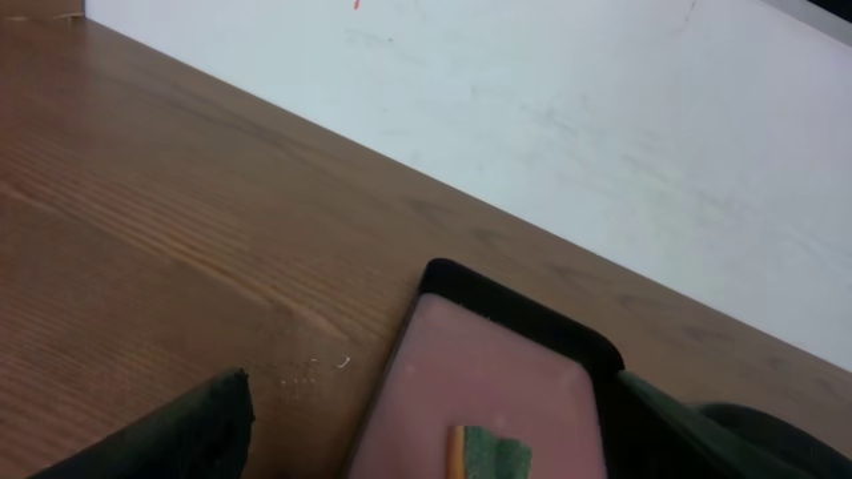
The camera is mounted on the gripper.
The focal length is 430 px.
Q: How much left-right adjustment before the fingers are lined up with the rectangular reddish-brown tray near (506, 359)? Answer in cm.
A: right by 6
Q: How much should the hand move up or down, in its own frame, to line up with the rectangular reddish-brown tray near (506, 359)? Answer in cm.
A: down by 18
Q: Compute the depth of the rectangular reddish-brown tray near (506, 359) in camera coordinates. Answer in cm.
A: 36
